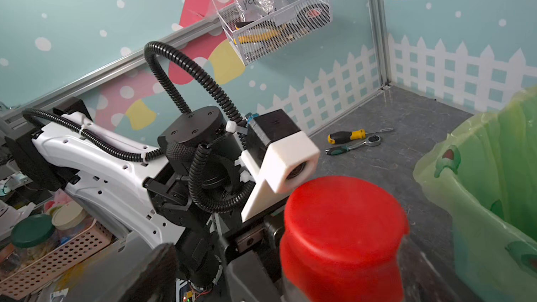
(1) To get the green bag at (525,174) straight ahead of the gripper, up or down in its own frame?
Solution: Down.
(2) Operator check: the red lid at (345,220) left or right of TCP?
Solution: Right.
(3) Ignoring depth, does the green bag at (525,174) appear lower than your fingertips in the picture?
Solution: No.
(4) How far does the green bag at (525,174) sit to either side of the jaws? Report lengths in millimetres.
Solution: Right by 298 millimetres.
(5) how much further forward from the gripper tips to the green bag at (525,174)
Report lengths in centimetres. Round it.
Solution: 18 centimetres.
